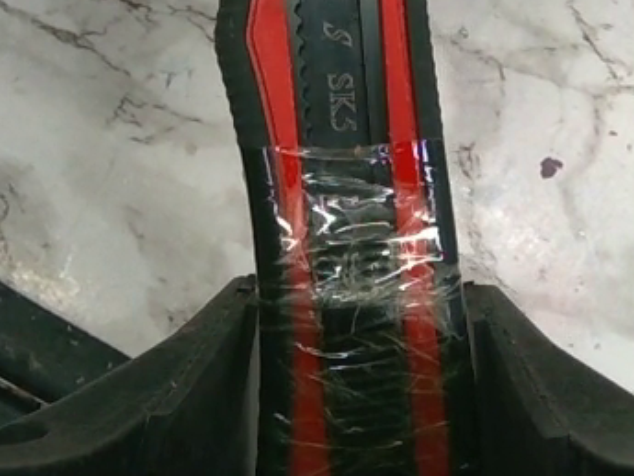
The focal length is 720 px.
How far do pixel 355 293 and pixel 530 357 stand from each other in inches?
1.07

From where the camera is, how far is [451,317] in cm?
11.1

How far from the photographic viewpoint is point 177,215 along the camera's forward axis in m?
0.253

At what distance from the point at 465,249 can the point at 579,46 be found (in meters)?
0.091

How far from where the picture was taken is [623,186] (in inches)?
10.74

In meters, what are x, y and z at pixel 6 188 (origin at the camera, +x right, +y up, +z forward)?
(-0.100, 0.016, 0.247)

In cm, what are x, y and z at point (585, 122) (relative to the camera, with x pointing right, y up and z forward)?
(10.4, 4.5, 26.9)

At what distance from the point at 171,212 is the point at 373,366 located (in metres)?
0.159

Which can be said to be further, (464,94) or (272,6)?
(464,94)

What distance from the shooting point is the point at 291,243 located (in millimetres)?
110

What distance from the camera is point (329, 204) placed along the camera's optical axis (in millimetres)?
112

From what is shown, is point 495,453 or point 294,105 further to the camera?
point 294,105

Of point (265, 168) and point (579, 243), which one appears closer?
point (265, 168)

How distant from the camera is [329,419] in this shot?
0.111 metres

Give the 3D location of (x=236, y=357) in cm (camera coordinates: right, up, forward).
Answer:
(-1.2, -1.8, 11.2)

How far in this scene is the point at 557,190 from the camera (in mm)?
270

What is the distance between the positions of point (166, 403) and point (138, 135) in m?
0.180

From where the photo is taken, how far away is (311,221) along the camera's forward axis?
4.37 inches

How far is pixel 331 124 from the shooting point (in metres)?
0.114

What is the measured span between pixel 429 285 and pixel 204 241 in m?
0.155

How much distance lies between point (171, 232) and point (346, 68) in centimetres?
15.2

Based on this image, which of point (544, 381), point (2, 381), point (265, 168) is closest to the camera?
point (544, 381)

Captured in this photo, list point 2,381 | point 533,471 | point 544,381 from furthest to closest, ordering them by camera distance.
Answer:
point 2,381 → point 544,381 → point 533,471
